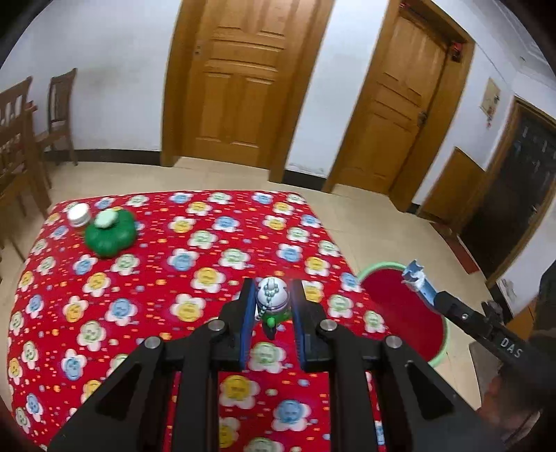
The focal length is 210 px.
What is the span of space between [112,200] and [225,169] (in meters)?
1.39

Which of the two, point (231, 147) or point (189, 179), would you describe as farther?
point (231, 147)

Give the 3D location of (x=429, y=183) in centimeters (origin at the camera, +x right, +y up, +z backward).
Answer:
(153.3, 46.7, -169.2)

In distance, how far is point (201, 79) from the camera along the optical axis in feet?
4.08

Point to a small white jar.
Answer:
(79, 215)

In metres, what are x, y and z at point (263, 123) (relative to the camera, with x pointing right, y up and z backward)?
(-0.095, 0.830, -1.519)

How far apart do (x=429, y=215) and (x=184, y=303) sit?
251.3 centimetres

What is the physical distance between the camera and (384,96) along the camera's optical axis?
136.8 cm

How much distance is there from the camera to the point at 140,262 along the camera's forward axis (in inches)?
9.78

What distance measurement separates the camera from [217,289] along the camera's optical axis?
0.25 metres

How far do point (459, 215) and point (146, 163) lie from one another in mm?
3330

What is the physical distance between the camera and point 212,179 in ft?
4.88

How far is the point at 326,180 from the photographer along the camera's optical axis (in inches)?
65.49

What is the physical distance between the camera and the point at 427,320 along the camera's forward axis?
355 millimetres

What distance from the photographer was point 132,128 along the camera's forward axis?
1243mm

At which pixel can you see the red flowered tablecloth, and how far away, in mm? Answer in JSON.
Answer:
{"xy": [180, 264], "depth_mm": 264}

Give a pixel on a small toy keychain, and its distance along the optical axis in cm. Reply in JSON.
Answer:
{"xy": [271, 296], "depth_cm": 10.9}

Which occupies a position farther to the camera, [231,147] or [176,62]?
[231,147]

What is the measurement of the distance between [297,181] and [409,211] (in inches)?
50.46

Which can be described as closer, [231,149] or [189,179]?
[189,179]
